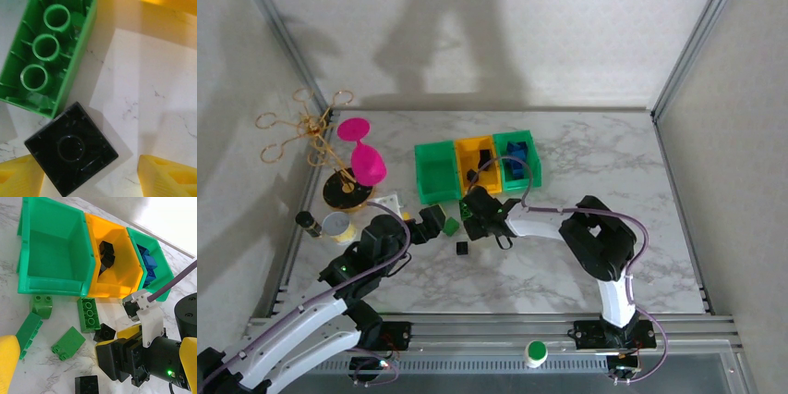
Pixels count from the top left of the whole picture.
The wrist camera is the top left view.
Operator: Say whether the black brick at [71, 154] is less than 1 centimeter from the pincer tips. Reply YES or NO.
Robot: NO
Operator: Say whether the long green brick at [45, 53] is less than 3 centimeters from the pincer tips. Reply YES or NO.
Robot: NO
